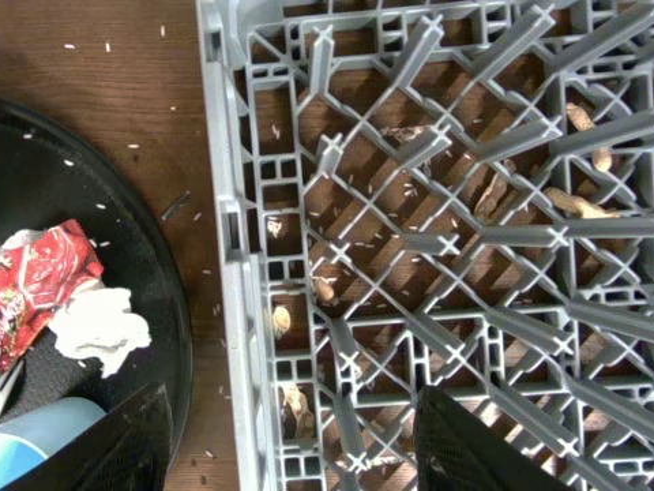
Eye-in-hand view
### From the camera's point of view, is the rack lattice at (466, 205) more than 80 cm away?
no

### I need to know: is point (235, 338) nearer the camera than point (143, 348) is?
yes

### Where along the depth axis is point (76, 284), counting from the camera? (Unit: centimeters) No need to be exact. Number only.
27

